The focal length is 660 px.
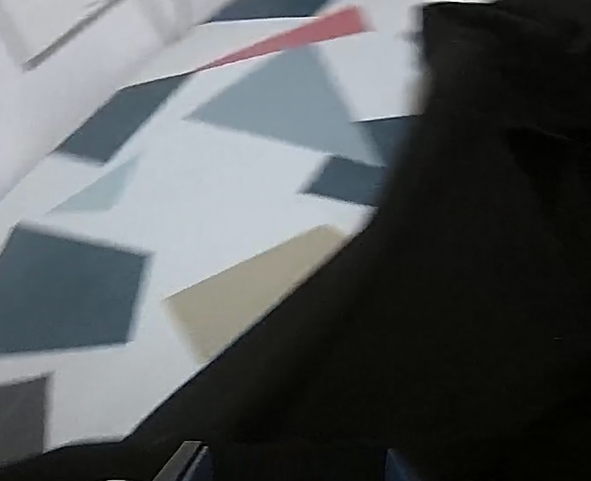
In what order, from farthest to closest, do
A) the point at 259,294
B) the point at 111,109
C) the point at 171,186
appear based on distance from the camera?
the point at 111,109
the point at 171,186
the point at 259,294

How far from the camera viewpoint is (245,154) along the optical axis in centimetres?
35.6

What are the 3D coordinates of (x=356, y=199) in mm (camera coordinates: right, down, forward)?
(28, -19, 300)

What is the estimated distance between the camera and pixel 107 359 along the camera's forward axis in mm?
274

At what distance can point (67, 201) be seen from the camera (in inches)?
15.15

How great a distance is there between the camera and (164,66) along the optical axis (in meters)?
0.486

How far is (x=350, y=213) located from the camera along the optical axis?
294 mm

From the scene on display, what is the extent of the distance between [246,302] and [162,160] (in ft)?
0.469

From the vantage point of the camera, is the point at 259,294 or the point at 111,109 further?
the point at 111,109

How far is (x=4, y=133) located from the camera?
42.3 centimetres

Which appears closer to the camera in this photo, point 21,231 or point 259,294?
point 259,294

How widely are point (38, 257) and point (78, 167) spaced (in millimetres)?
82

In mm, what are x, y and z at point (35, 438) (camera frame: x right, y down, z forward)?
(-110, 82, 253)

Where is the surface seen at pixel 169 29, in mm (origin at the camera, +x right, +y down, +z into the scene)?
(-104, -175, 520)

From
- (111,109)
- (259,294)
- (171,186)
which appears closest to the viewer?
(259,294)

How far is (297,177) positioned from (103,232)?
0.360ft

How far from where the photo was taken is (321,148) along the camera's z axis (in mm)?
338

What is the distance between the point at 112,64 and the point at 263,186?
0.745 feet

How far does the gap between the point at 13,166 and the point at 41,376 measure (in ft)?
0.686

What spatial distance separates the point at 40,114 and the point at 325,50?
205 mm

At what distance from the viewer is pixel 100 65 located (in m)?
0.475

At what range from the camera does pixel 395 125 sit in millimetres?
334
